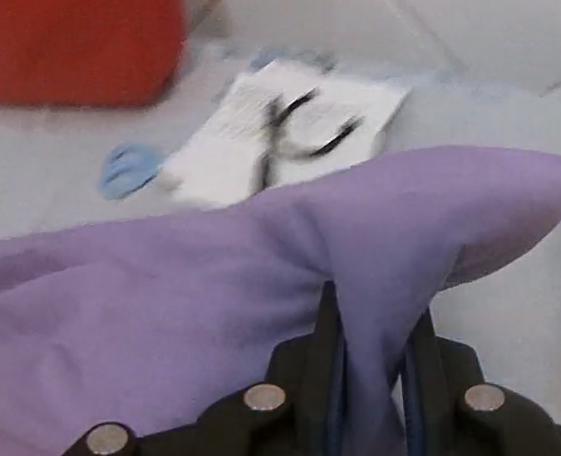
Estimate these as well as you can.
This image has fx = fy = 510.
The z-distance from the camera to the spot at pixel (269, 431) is 7.9 cm.
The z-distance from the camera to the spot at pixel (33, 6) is 43.0 cm.
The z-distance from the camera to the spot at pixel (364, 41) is 71.3 cm.
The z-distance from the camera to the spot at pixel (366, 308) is 10.5 cm.
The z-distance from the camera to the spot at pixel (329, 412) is 8.1 cm.
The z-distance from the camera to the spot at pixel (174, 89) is 57.3 cm.
